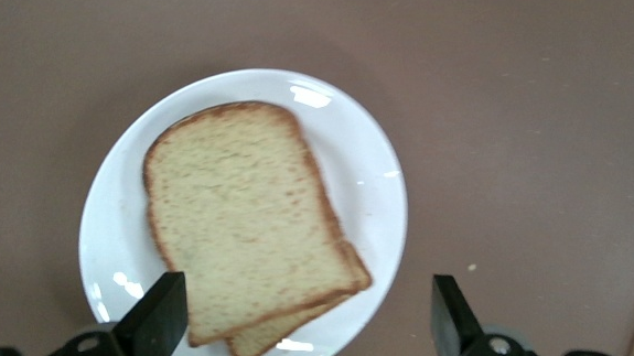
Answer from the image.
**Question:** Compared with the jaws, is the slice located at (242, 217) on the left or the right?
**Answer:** left

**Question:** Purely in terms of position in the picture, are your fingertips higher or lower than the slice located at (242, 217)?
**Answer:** lower

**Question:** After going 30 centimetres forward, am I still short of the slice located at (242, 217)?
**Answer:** no

